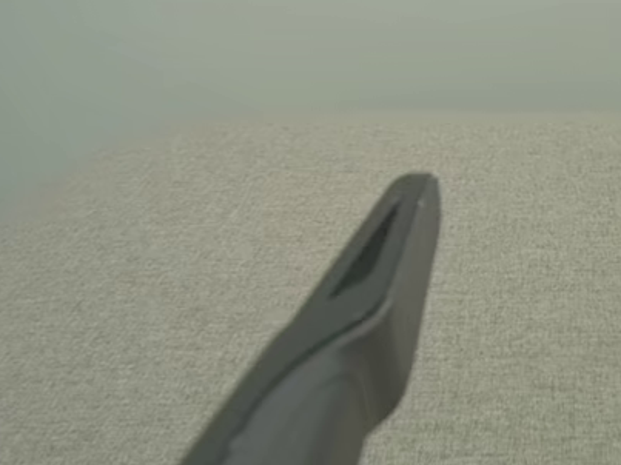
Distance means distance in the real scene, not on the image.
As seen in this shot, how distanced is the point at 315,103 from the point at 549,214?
52.5 centimetres

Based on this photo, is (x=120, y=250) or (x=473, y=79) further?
(x=473, y=79)

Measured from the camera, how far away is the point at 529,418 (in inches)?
10.28

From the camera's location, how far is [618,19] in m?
0.698

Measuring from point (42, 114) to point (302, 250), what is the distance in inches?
26.10

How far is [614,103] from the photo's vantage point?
749 millimetres

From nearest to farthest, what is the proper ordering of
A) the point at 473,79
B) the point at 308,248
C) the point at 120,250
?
the point at 308,248 → the point at 120,250 → the point at 473,79

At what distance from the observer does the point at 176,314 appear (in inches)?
14.03

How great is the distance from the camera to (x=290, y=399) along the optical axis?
0.252ft

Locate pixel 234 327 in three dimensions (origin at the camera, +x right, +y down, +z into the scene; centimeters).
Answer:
(-2.8, 3.8, 33.8)

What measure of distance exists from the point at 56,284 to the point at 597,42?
550mm

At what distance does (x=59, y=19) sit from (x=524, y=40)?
48.7 cm

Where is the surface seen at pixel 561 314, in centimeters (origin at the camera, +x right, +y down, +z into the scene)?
(10.0, 3.5, 29.8)

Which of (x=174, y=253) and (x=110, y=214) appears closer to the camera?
(x=174, y=253)

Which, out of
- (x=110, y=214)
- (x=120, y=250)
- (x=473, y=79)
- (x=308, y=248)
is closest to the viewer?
(x=308, y=248)

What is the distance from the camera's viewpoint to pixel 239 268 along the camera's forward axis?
37.5 centimetres

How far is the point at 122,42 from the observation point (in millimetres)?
876

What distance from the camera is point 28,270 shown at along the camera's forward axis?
0.423 metres

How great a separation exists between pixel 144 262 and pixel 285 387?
0.331 m

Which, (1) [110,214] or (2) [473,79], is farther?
(2) [473,79]

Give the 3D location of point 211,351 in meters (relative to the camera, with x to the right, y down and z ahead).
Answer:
(-0.036, 0.046, 0.329)

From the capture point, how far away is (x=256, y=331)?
0.333 meters

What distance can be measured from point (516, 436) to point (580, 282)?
0.278ft
